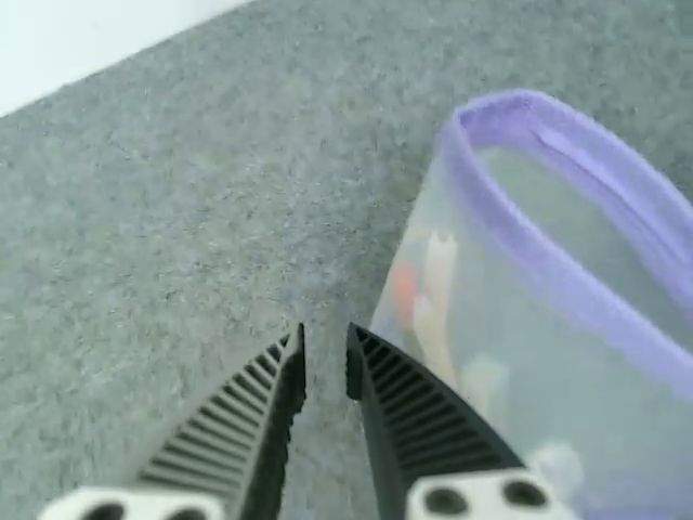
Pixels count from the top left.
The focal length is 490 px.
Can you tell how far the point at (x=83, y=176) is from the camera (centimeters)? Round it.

38 cm.

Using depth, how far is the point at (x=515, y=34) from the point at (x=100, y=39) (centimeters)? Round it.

34 cm.

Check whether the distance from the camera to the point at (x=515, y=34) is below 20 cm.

Nope.

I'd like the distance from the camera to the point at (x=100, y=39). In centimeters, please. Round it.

40 cm.

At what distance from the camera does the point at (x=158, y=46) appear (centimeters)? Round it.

43 cm.

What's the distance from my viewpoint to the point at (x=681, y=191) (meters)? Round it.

0.34 m.

